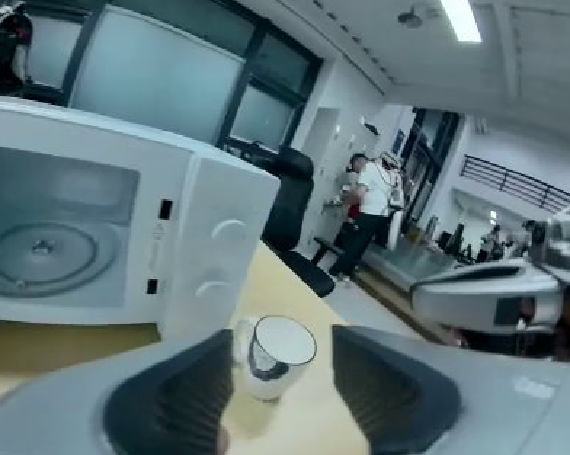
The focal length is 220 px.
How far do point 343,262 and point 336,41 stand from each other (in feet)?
8.468

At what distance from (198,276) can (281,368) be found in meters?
0.132

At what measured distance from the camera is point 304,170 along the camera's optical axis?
1.402 metres

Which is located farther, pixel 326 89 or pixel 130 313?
pixel 326 89

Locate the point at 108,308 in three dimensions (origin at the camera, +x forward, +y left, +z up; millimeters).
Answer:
(210, 211, -99)

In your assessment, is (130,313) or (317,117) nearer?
(130,313)

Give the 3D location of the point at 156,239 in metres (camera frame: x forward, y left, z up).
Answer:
(0.217, 0.140, -0.013)

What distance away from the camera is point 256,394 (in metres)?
0.230

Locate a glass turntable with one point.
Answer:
(39,246)

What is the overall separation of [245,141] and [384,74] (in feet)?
7.463

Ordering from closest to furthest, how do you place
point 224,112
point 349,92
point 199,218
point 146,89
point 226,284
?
1. point 199,218
2. point 226,284
3. point 146,89
4. point 224,112
5. point 349,92

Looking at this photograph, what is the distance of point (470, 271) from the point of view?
5.60 inches

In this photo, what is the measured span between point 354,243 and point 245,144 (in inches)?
66.82

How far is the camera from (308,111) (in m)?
2.583

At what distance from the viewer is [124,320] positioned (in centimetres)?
22.6

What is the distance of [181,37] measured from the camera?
1645 mm

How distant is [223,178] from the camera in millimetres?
201

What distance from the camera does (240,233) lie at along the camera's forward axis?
225 millimetres
